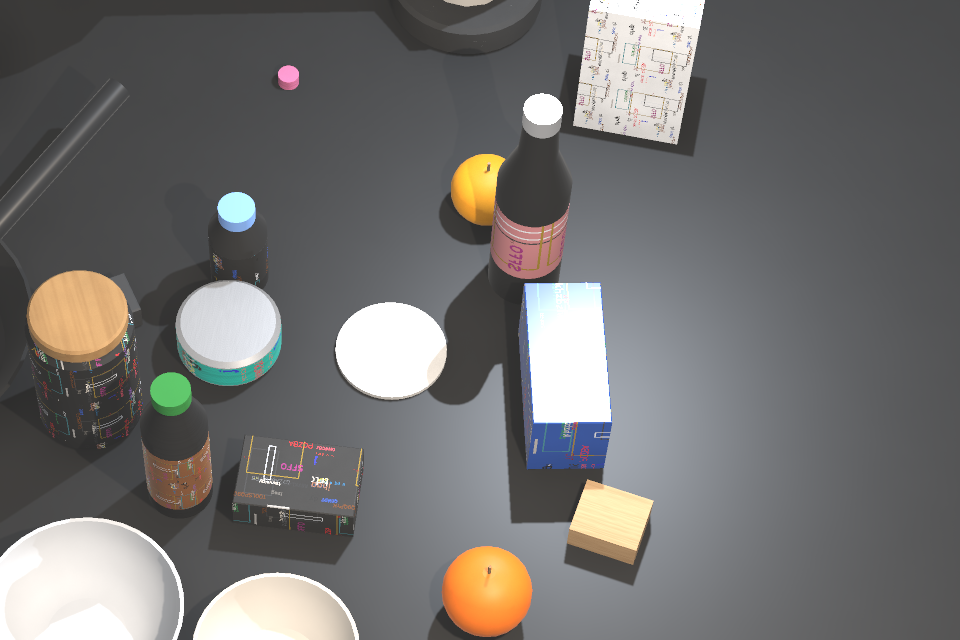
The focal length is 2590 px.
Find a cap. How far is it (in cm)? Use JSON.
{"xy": [288, 77], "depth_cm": 225.2}
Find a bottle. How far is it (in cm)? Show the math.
Location: (176, 448)
Endpoints: (143, 448), (209, 442)
Size in pixels = √((209 - 143)² + (448 - 442)²) = 66 px
True size ≈ 4.9 cm
Distance = focal length · true size / size in pixels = 2590 · 4.9 / 66 = 192.3 cm
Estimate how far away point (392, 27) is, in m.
2.301
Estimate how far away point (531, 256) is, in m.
2.091
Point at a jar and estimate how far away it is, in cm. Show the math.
Location: (84, 359)
Endpoints: (32, 368), (136, 351)
Size in pixels = √((136 - 32)² + (368 - 351)²) = 105 px
True size ≈ 8.0 cm
Distance = focal length · true size / size in pixels = 2590 · 8.0 / 105 = 197.3 cm
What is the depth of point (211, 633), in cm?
195.3
